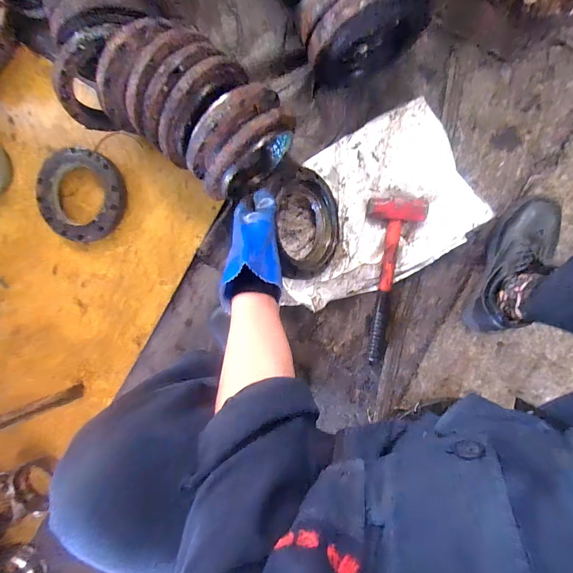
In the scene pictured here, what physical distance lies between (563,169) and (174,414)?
0.773 meters

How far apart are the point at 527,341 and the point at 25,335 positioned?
44.66 inches

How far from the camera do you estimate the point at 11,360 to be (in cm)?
80.1

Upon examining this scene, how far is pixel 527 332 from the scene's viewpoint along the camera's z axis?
0.618 metres

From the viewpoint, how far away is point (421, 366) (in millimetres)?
656

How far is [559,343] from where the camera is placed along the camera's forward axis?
0.610 metres

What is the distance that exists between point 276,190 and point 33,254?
2.026 ft

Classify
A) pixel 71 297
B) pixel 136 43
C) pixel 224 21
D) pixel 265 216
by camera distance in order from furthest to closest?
1. pixel 71 297
2. pixel 224 21
3. pixel 136 43
4. pixel 265 216

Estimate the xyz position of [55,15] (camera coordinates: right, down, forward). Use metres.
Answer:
(-0.374, -0.439, 0.512)

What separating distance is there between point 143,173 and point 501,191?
2.410 ft

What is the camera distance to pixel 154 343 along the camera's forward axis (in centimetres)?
73.5

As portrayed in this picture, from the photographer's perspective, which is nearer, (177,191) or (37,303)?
(177,191)

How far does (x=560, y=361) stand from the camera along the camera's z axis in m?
0.609

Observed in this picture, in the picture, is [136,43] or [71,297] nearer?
[136,43]

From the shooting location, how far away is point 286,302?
674 millimetres

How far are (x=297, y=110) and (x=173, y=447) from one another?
2.074ft

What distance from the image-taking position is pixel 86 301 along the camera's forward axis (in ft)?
2.446

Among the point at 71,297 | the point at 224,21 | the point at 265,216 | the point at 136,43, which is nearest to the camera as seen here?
the point at 265,216

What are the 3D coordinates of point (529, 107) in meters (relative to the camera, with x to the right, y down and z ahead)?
(0.454, -0.334, 0.592)

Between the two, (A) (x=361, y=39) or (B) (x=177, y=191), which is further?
(B) (x=177, y=191)

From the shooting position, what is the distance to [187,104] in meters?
0.494

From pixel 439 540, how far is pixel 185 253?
2.073ft

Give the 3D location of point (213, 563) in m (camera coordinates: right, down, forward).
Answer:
(-0.046, 0.172, 0.197)
